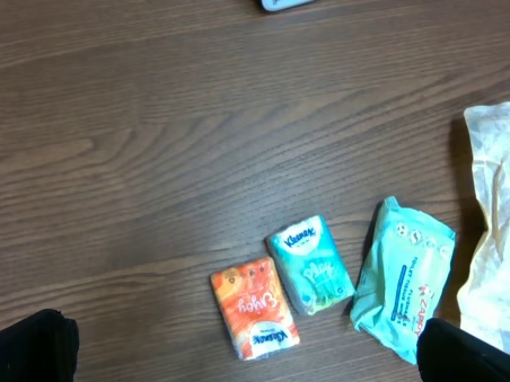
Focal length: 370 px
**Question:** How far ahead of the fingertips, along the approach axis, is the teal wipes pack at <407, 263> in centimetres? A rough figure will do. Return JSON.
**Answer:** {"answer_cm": 19}

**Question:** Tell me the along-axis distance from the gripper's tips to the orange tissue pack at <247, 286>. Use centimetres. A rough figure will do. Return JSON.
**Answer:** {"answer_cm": 16}

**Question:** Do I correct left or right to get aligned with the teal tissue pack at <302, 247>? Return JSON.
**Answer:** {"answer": "right"}

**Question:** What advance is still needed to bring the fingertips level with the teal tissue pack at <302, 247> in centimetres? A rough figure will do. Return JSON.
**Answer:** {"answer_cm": 19}

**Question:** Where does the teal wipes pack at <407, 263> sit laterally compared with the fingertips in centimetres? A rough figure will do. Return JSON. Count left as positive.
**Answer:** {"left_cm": -14}

